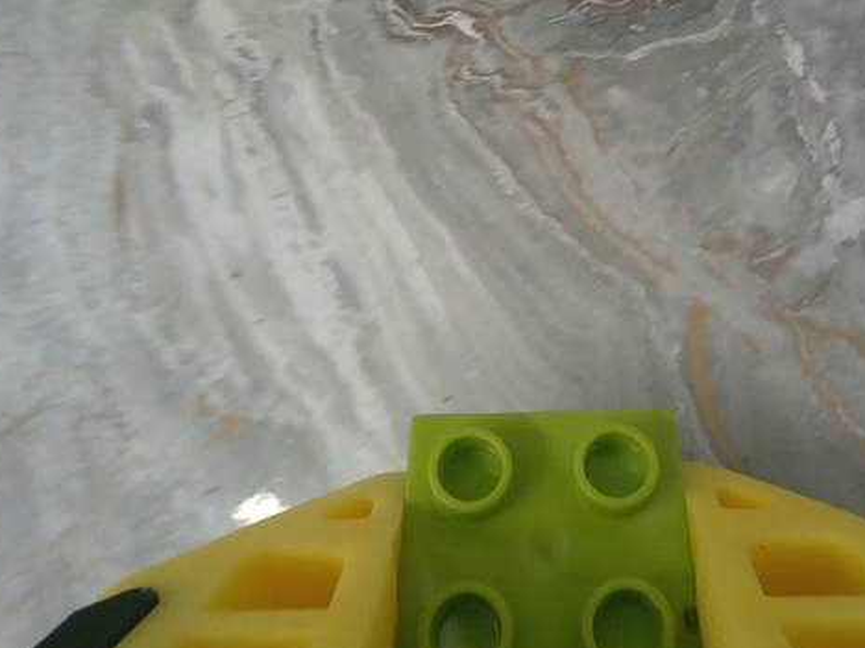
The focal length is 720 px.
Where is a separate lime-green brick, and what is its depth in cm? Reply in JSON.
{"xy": [544, 564], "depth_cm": 7.5}
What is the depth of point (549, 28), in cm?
14.3
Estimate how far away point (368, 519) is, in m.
0.077
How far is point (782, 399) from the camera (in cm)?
10.6
